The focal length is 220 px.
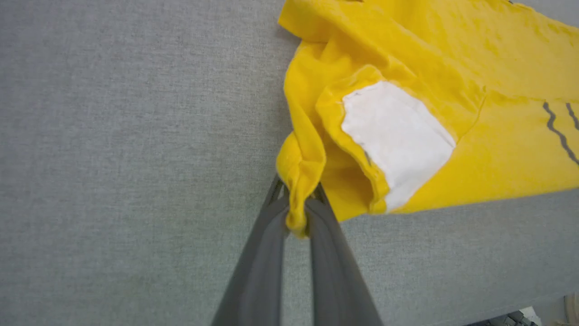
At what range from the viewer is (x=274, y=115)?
0.469 feet

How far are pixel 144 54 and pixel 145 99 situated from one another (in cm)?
3.1

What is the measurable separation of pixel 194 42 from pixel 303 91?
0.263ft

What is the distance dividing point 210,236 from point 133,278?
0.046m

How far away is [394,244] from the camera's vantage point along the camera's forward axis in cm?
14.8

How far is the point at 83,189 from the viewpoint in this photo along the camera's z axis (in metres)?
0.116

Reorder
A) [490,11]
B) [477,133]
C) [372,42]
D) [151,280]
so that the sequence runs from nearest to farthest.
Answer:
1. [151,280]
2. [372,42]
3. [477,133]
4. [490,11]

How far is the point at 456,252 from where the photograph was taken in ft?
0.519

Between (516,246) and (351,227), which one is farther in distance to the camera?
(516,246)

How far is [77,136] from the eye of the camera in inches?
4.69

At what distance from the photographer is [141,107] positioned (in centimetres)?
12.8

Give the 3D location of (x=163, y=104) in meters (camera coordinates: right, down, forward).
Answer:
(-0.075, -0.030, 0.131)

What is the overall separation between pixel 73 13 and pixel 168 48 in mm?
66

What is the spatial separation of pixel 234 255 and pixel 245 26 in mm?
150

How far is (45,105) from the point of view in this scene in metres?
0.119

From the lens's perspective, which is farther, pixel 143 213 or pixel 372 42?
pixel 372 42

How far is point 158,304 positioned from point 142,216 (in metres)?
0.049

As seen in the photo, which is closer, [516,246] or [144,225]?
[144,225]

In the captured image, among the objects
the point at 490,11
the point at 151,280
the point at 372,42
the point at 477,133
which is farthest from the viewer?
the point at 490,11

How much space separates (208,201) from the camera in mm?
128

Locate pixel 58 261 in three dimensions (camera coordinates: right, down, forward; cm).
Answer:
(-12.2, 5.6, 10.9)

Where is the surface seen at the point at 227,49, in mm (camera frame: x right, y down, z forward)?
(-41, -70, 146)

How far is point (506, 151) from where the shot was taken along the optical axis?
0.553 feet
